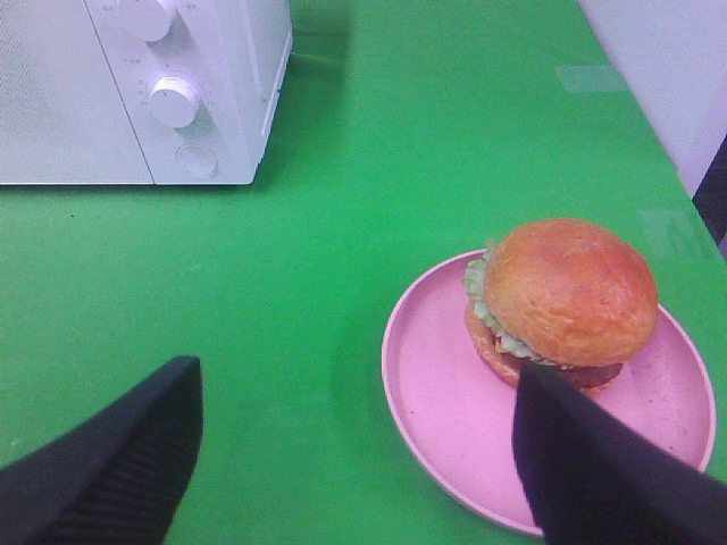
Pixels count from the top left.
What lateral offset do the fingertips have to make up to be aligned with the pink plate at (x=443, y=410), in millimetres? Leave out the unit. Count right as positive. 52
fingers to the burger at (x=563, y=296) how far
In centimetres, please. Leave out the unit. 23.6
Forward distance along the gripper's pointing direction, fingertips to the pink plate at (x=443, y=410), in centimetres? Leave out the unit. 22.0
